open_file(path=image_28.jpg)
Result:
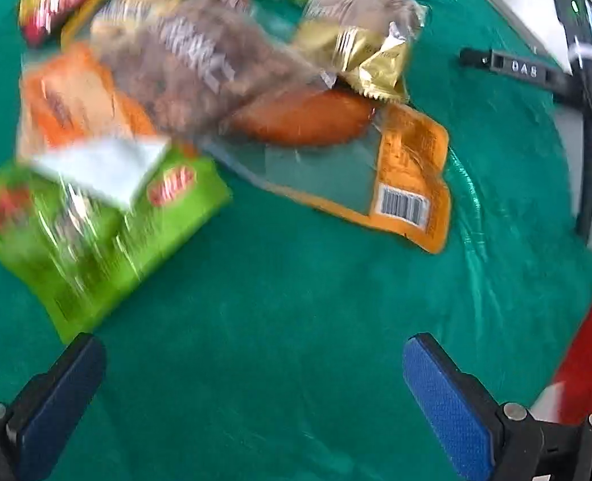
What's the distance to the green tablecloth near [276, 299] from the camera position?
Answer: 5.7 inches
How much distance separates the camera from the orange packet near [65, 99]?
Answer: 5.0 inches
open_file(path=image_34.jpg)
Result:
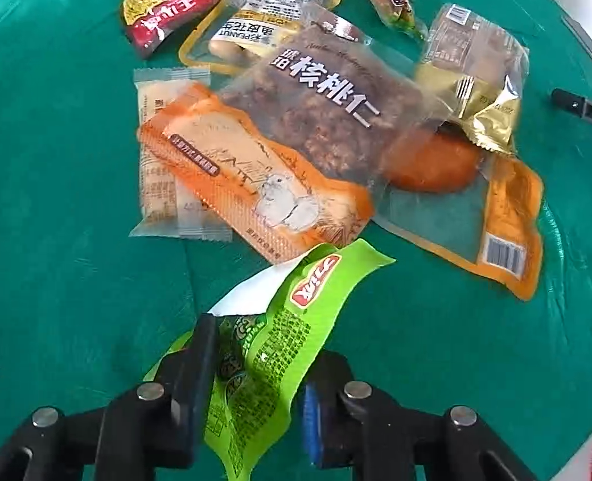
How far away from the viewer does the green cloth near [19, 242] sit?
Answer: 5.4 inches
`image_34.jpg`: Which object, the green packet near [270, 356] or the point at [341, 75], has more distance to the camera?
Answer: The point at [341, 75]
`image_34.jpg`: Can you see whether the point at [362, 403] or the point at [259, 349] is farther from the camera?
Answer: The point at [259, 349]
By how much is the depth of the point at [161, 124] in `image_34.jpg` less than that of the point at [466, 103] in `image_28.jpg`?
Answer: 3.8 inches
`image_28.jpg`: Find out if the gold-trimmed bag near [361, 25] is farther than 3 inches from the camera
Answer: Yes
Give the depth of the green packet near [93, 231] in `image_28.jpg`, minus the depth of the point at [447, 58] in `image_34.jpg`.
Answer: -2.8 inches
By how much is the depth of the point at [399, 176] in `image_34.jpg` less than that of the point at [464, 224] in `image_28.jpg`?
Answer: 1.1 inches
